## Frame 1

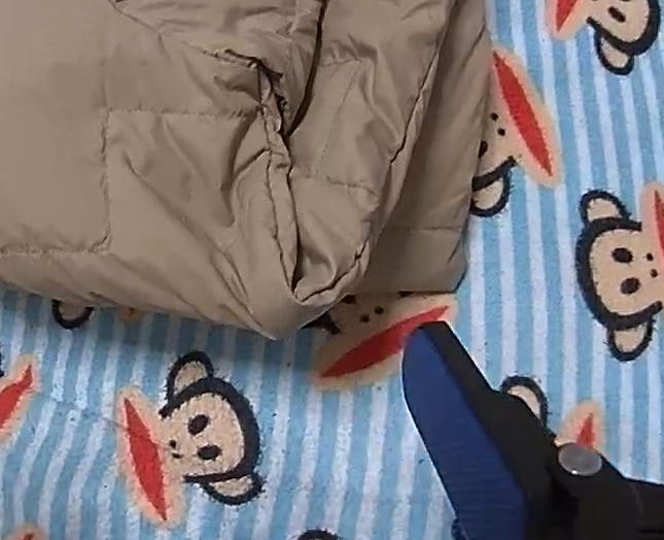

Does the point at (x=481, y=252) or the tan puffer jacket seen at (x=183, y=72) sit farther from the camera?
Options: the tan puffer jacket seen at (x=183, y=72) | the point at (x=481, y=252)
the point at (x=481, y=252)
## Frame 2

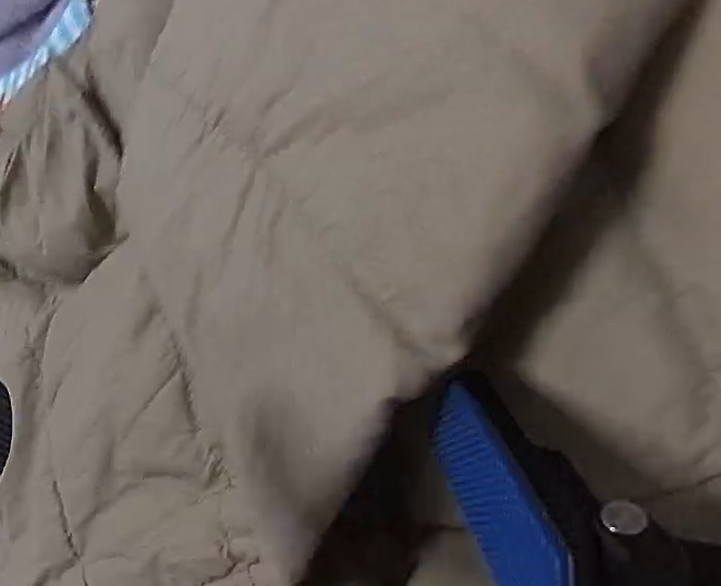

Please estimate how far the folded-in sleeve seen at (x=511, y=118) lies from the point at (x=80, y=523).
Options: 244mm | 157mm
244mm
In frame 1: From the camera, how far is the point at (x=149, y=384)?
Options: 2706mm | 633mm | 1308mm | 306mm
306mm
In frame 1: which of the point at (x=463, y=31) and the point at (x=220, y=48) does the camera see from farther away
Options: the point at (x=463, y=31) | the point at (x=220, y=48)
the point at (x=463, y=31)
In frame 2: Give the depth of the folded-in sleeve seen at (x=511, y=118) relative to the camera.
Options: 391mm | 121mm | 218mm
121mm
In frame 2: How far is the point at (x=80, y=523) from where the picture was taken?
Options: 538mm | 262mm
262mm
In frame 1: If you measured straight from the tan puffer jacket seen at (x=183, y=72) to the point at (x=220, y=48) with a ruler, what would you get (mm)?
17mm
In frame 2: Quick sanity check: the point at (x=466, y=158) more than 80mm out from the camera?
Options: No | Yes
Yes
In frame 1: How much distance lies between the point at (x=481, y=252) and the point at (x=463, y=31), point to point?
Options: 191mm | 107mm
107mm
